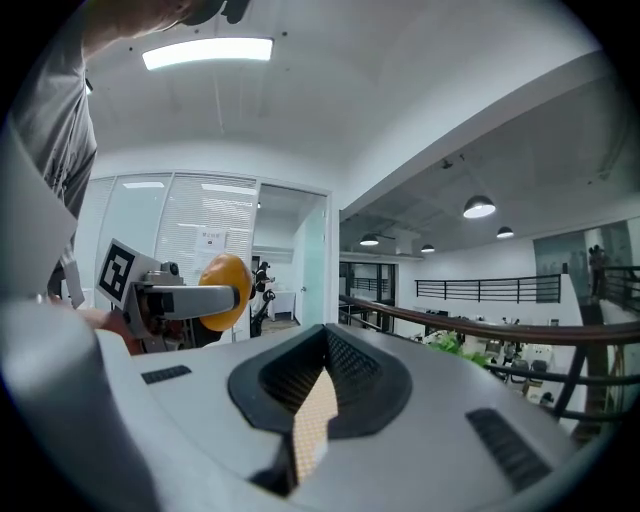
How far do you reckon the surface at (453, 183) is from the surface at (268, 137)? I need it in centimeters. They're about 396.6cm apart.
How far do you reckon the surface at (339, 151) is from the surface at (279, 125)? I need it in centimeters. They're about 102.5cm apart.
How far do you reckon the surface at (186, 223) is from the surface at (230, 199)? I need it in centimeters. They're about 57.3cm apart.
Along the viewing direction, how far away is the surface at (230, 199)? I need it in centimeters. It's roughly 153.5cm from the lens.
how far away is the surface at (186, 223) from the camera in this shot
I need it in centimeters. Somewhere near 130.9cm.
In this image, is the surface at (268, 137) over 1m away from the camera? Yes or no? Yes.
